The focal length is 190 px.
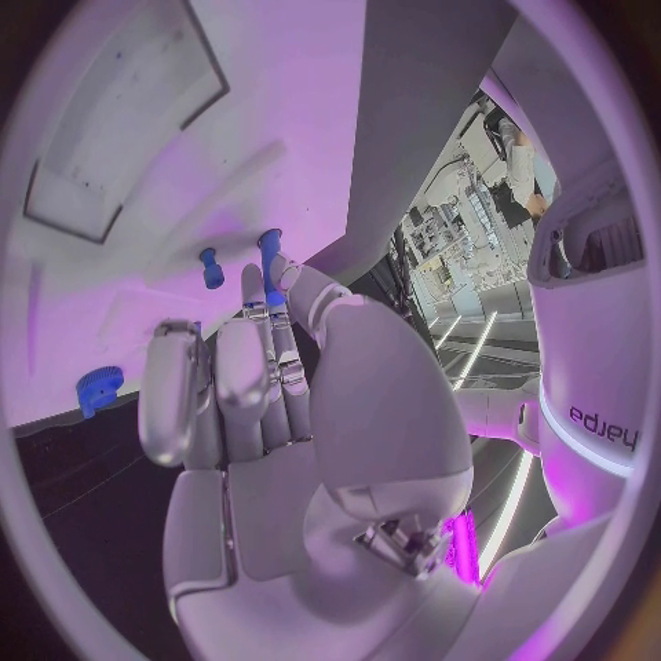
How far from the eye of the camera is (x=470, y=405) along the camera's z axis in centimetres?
34.6

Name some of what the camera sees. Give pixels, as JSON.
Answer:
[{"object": "peg", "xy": [270, 266]}]

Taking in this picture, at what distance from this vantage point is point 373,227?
0.957ft

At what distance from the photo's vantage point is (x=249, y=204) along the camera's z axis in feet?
0.338

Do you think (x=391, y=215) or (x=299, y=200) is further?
(x=391, y=215)

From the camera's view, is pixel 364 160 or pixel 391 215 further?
pixel 391 215

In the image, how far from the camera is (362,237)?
305 millimetres

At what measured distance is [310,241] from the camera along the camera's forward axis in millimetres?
205

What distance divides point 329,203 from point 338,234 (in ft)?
0.257

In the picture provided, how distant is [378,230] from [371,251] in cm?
10.8

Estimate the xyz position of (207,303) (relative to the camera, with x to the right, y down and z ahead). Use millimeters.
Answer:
(-118, -21, 166)

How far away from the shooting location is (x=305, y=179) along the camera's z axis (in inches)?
4.52

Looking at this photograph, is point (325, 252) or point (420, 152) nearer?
point (420, 152)

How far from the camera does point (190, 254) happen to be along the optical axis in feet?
0.327

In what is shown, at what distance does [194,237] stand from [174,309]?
7.0 cm

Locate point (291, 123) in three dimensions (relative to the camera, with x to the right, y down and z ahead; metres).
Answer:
(-0.017, -0.085, 0.072)

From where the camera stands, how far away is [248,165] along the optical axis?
0.079 meters
